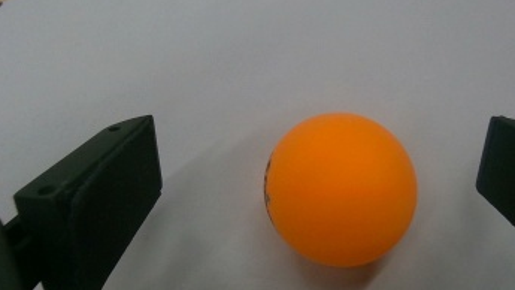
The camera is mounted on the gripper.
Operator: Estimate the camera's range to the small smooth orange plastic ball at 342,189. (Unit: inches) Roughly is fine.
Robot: The small smooth orange plastic ball at 342,189 sits about 3 in away.
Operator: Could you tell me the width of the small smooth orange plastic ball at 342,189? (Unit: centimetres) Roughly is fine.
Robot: It's about 4 cm across.
